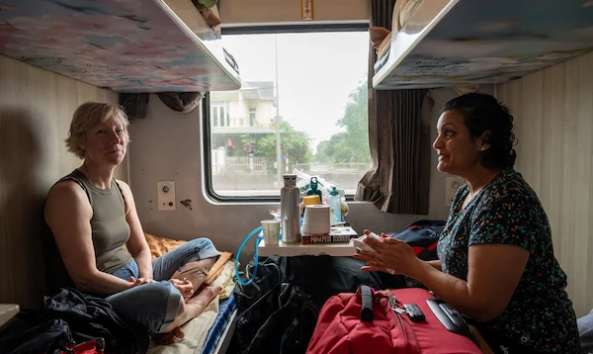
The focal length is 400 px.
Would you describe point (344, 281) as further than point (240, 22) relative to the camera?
No

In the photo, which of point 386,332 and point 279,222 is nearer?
point 386,332

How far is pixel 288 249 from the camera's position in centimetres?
177

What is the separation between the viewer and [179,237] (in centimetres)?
272

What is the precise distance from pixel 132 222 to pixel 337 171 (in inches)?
54.9

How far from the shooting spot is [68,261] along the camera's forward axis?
1505 mm

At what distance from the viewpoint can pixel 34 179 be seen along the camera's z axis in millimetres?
1708

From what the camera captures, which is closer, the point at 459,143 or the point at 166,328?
the point at 459,143

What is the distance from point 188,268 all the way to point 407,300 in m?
1.16

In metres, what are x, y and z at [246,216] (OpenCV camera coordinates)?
(-0.34, 0.26, 2.69)

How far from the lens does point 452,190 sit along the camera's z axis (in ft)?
8.50

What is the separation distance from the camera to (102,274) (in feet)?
5.08

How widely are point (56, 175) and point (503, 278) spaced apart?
6.21ft

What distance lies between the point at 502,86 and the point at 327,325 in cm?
190

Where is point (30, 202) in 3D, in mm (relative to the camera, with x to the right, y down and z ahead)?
(-1131, 107, 1685)

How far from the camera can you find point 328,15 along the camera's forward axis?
254 cm

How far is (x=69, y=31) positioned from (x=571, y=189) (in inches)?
82.6

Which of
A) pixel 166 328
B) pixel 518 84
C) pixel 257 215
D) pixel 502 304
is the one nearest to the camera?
pixel 502 304

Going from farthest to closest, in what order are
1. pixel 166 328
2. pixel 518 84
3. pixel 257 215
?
pixel 257 215, pixel 518 84, pixel 166 328

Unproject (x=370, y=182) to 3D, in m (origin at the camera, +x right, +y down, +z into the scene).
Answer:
(0.48, 0.04, 2.61)

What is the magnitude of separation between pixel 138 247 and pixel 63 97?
2.71 feet

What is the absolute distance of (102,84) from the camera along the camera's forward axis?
2256mm

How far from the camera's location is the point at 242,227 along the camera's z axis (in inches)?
106
